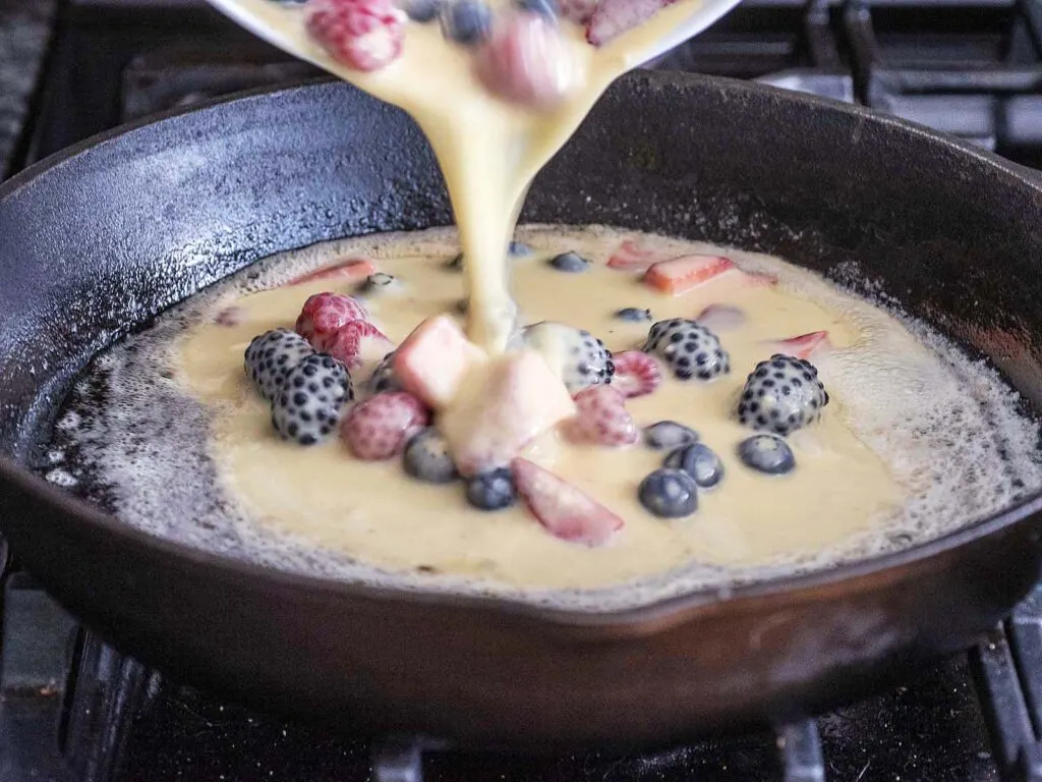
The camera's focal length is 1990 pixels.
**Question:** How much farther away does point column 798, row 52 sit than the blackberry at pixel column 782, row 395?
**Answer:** Looks like 135 millimetres.

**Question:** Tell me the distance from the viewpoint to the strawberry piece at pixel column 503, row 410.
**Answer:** Around 502 millimetres.

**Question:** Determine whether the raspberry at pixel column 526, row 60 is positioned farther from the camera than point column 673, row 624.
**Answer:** Yes.

